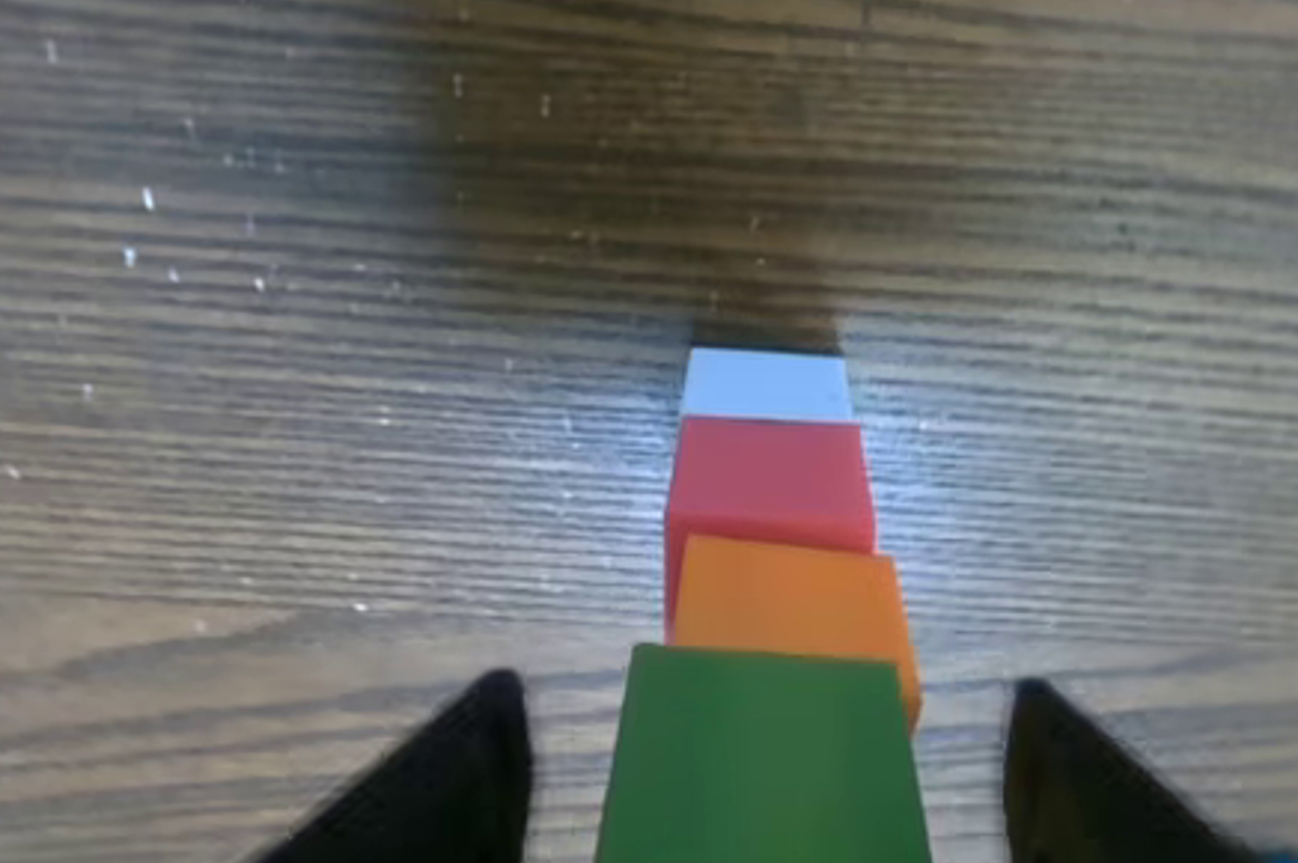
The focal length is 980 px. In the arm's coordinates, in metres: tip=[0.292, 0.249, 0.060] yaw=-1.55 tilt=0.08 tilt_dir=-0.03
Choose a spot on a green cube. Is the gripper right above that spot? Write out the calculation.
Green cube: at (760, 861)
Where the gripper would land: (768, 428)
Error right in the image ≈ 0.000 m
Error up in the image ≈ 0.008 m (as if seen from straight overhead; perspective puts the point's pixel below the landing spot)
Image right, in the arm's axes = (cos(yaw), sin(yaw)) = (cos(-1.55), sin(-1.55)) = (0.021, -1.000)
Image up, in the arm's axes = (-sin(yaw), cos(yaw)) = (1.000, 0.021)
Move = error right × image right + error up × image up = 0.000 × (0.021, -1.000) + 0.008 × (1.000, 0.021) = (0.008, 0.000) m
New position = tip + move = (0.292, 0.249) + (0.008, 0.000) = (0.300, 0.249) m
Length of the move = √(0.008² + 0.000²) = 0.008 m
Lined up (within 0.02 m)? 0.008 < 0.02, so yes
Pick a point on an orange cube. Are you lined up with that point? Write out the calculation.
Orange cube: at (781, 599)
Where the gripper would land: (768, 428)
Error right in the image ≈ 0.001 m
Error up in the image ≈ 0.009 m (as if seen from straight overhead; perspective puts the point's pixel below the landing spot)
Image right, in the arm's axes = (cos(yaw), sin(yaw)) = (cos(-1.55), sin(-1.55)) = (0.021, -1.000)
Image up, in the arm's axes = (-sin(yaw), cos(yaw)) = (1.000, 0.021)
Move = error right × image right + error up × image up = 0.001 × (0.021, -1.000) + 0.009 × (1.000, 0.021) = (0.009, -0.001) m
New position = tip + move = (0.292, 0.249) + (0.009, -0.001) = (0.301, 0.248) m
Length of the move = √(0.009² + (-0.001)²) = 0.009 m
Lined up (within 0.02 m)? 0.009 < 0.02, so yes
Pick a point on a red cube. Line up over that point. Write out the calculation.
Red cube: at (769, 477)
Where the gripper would land: (768, 428)
Error right in the image ≈ 0.000 m
Error up in the image ≈ 0.011 m (as if seen from straight overhead; perspective puts the point's pixel below the landing spot)
Image right, in the arm's axes = (cos(yaw), sin(yaw)) = (cos(-1.55), sin(-1.55)) = (0.021, -1.000)
Image up, in the arm's axes = (-sin(yaw), cos(yaw)) = (1.000, 0.021)
Move = error right × image right + error up × image up = 0.000 × (0.021, -1.000) + 0.011 × (1.000, 0.021) = (0.011, 0.000) m
New position = tip + move = (0.292, 0.249) + (0.011, 0.000) = (0.303, 0.249) m
Length of the move = √(0.011² + 0.000²) = 0.011 m
Already lined up (within 0.02 m)? 0.011 < 0.02, so yes
